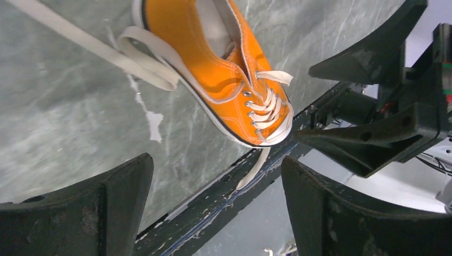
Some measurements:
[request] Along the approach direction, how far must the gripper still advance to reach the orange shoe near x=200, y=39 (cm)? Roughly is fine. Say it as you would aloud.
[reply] seven centimetres
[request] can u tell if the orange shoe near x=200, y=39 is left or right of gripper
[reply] left
